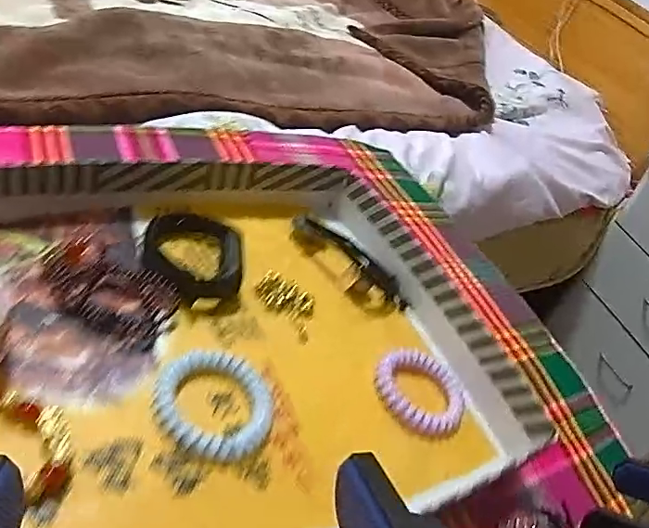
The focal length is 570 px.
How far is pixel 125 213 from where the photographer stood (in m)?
0.320

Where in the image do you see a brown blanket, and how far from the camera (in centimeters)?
(5, 35), 56.6 centimeters

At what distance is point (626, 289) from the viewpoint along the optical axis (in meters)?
1.028

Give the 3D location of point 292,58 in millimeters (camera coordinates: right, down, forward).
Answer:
(-38, -322, 861)

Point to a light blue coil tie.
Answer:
(210, 406)

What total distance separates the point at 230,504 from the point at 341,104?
0.645 meters

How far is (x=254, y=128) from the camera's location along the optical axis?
57.8 centimetres

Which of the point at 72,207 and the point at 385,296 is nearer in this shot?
the point at 72,207

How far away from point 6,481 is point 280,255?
260mm

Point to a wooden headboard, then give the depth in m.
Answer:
(561, 7), 1.418 m

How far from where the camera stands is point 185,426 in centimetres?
21.9

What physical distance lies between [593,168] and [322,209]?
858 mm

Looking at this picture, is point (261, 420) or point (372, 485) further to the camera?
point (261, 420)

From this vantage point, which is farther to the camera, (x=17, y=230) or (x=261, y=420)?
(x=17, y=230)

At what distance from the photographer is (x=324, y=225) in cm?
39.9

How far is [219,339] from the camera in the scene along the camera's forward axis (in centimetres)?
27.4

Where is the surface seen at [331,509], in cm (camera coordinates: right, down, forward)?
(0.6, 10.3, 22.7)

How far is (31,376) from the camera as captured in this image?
8.38 inches

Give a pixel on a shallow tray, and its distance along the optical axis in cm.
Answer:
[97,176], 30.1 cm

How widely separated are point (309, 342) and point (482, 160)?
2.012 ft

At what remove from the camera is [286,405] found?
0.260 meters
